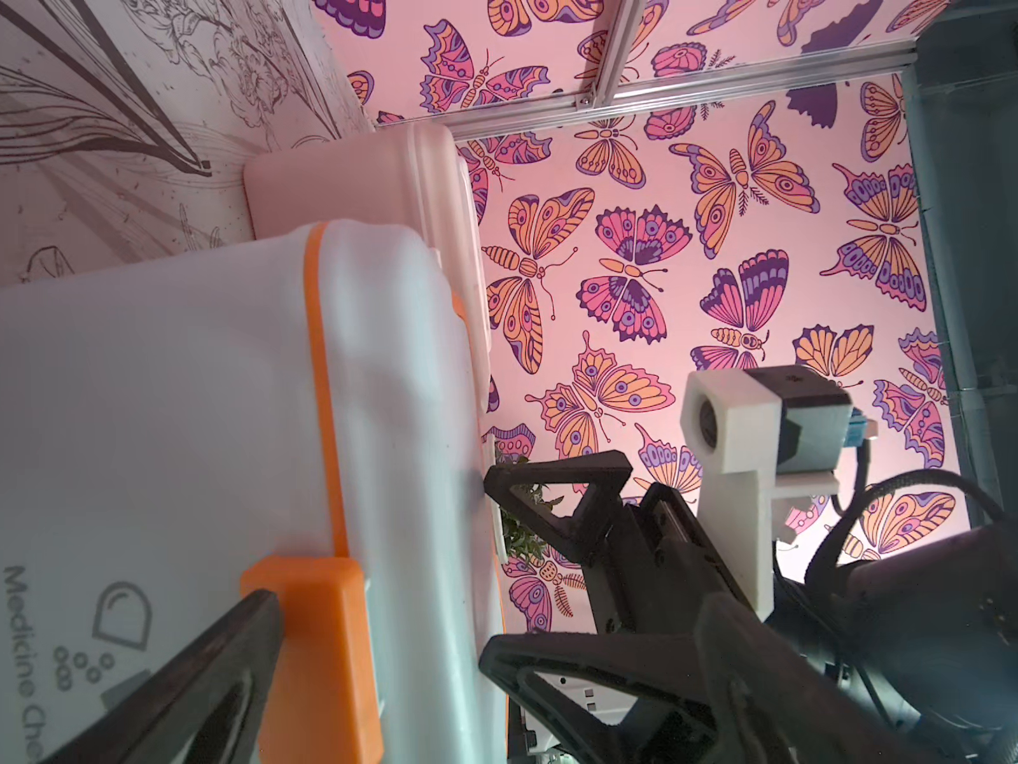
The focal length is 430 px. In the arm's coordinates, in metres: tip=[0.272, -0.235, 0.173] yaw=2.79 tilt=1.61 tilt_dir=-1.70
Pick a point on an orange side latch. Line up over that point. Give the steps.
Orange side latch: at (313, 654)
Spot straight below the gripper: (344, 639)
Error right in the image ≈ 0.002 m
Error up in the image ≈ -0.002 m
Image right, in the arm's axes = (cos(yaw), sin(yaw)) = (cos(2.79), sin(2.79)) = (-0.939, 0.344)
Image up, in the arm's axes = (-sin(yaw), cos(yaw)) = (-0.344, -0.939)
Move = error right * image right + error up * image up = 0.002 * (-0.939, 0.344) + (-0.002) * (-0.344, -0.939) = (-0.001, 0.003) m
New position = tip + move = (0.272, -0.235) + (-0.001, 0.003) = (0.271, -0.232) m
Length of the move = sqrt((-0.001)^2 + 0.003^2) = 0.003 m
Lined up before moving (within 0.02 m)? 0.003 < 0.02, so yes
